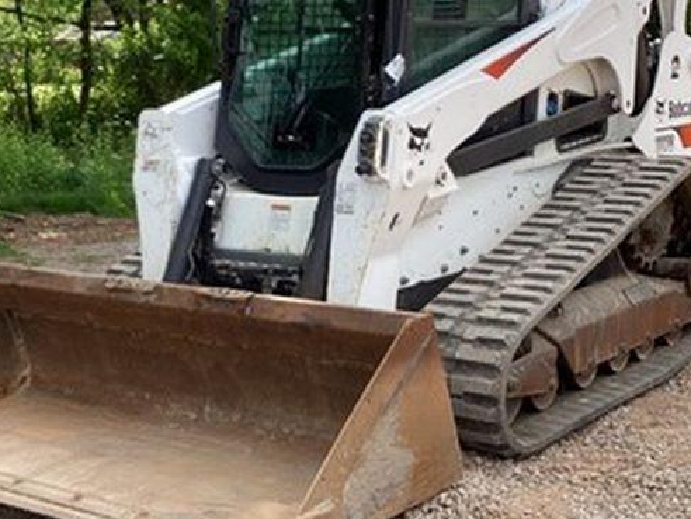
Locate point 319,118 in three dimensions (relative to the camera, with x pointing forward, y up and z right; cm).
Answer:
(512, 55, -10)

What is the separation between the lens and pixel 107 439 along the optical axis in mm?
4576

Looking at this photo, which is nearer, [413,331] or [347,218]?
[413,331]

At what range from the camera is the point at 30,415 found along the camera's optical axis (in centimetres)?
482

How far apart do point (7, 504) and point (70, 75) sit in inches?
443

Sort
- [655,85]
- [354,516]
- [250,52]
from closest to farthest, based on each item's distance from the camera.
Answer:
[354,516] → [250,52] → [655,85]

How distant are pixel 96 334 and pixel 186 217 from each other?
1.92 ft

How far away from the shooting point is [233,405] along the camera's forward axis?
462cm

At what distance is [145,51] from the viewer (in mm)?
14254

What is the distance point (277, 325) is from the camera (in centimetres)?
434

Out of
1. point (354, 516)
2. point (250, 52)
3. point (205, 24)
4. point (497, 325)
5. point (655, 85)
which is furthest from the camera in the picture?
point (205, 24)

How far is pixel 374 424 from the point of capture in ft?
12.4

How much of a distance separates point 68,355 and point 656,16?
3482 mm

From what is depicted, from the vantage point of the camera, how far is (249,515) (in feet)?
12.7

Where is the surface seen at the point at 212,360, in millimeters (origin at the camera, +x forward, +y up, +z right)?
(4628, -356, -469)

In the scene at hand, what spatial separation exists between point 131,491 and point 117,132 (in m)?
10.5

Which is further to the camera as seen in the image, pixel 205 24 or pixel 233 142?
pixel 205 24

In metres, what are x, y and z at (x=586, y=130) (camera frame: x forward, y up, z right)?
(6.05, 0.60, 1.12)

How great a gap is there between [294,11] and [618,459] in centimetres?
217

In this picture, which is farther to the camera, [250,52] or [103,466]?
[250,52]

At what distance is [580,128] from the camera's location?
234 inches

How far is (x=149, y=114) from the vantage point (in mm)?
5177

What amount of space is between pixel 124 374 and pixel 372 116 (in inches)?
52.3
